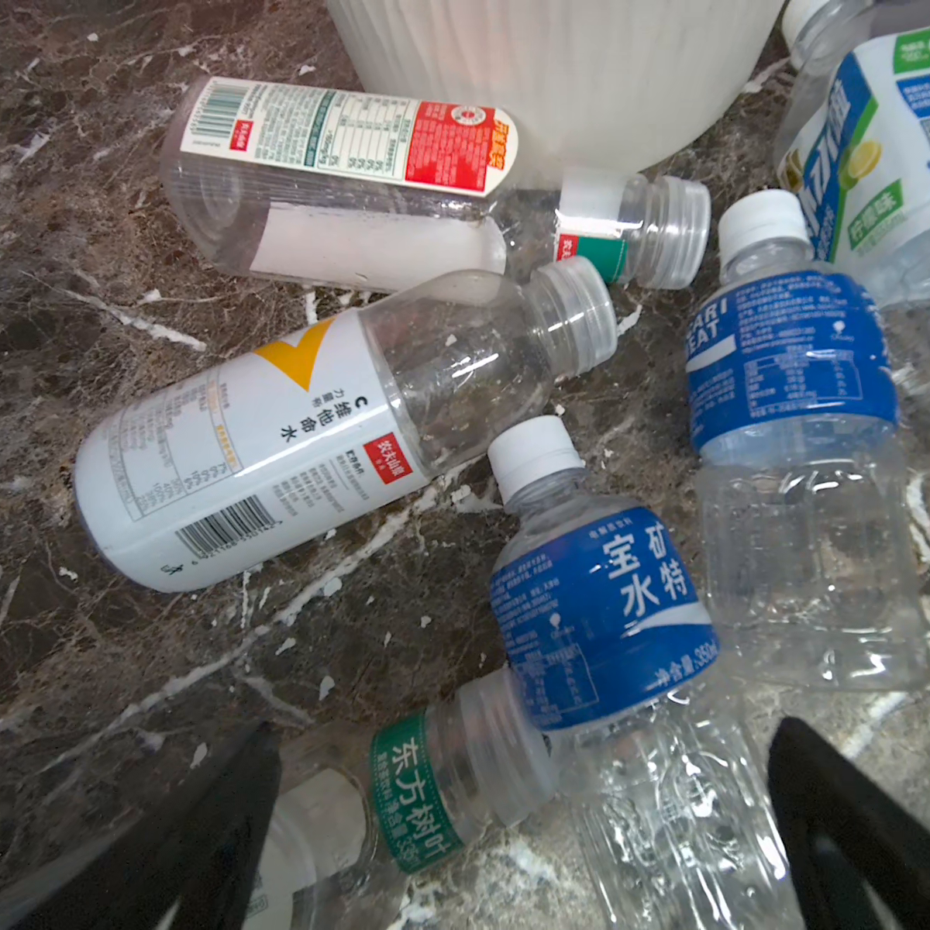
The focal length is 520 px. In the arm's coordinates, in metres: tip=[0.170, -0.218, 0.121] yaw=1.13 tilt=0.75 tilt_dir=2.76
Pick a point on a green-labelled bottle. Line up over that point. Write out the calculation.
Green-labelled bottle: at (425, 797)
Going straight down, the gripper lands at: (524, 695)
Offset right in the image ≈ -0.029 m
Offset up in the image ≈ -0.026 m
Image right, in the arm's axes = (cos(yaw), sin(yaw)) = (cos(1.13), sin(1.13)) = (0.427, 0.904)
Image up, in the arm's axes = (-sin(yaw), cos(yaw)) = (-0.904, 0.427)
Move = offset right × image right + offset up × image up = -0.029 × (0.427, 0.904) + (-0.026) × (-0.904, 0.427) = (0.011, -0.037) m
Target = tip + move = (0.170, -0.218) + (0.011, -0.037) = (0.181, -0.255) m
Length of the move = √(0.011² + (-0.037)²) = 0.039 m
Lined up before the move (within 0.02 m)? 0.039 ≥ 0.02, so no
